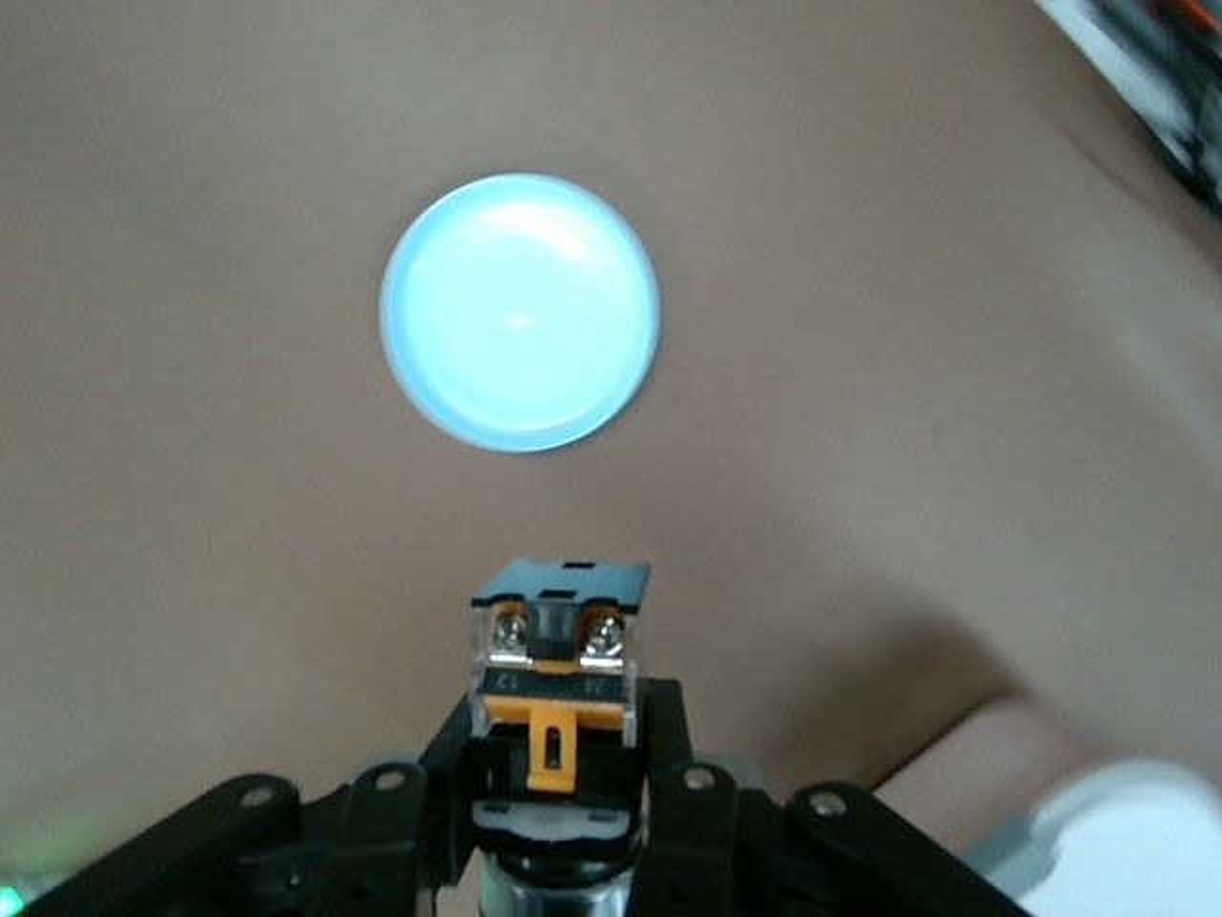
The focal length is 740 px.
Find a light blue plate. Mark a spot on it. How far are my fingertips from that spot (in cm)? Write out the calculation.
Where the fingertips would meet: at (570, 746), depth ≈ 16.4 cm
Light blue plate: at (520, 287), depth ≈ 51.5 cm
Ahead = object depth - fingertip depth = 51.5 - 16.4 = 35.1 cm
Right of the fingertips ≈ -5.7 cm
Down from the fingertips ≈ -18.7 cm
Distance = √(ahead² + right² + down²) = √(35.1² + (-5.7)² + (-18.7)²) = 40.2 cm
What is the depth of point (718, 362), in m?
0.533
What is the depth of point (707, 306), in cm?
52.5
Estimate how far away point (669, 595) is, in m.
0.566
